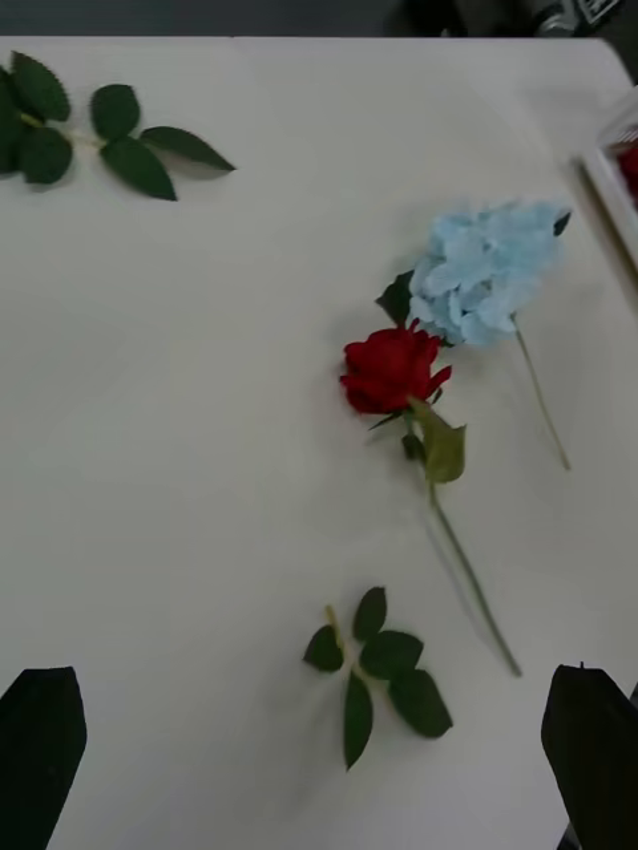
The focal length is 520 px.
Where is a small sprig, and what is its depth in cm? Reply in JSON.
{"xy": [391, 662], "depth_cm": 36.7}
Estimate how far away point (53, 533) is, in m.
0.287
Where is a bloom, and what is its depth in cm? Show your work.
Location: (379, 373)
Endpoints: (346, 388), (437, 351)
Span in the image = √((437 − 346)² + (388 − 351)²) = 98 px
Physical span ≈ 7.6 cm
Distance from the camera = focal length × physical span ÷ span in the image = 520 × 7.6 ÷ 98 = 40.3 cm
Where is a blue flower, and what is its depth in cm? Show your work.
Location: (472, 279)
Endpoints: (452, 343), (511, 203)
Span in the image = √((511 − 452)² + (343 − 203)²) = 152 px
Physical span ≈ 13.0 cm
Distance from the camera = focal length × physical span ÷ span in the image = 520 × 13.0 ÷ 152 = 44.5 cm
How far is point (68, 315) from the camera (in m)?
0.323
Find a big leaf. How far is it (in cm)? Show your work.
Location: (419, 700)
Endpoints: (403, 672), (436, 737)
Span in the image = √((436 − 403)² + (737 − 672)²) = 73 px
Physical span ≈ 5.2 cm
Distance from the camera = focal length × physical span ÷ span in the image = 520 × 5.2 ÷ 73 = 37.0 cm
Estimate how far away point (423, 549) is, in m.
0.417
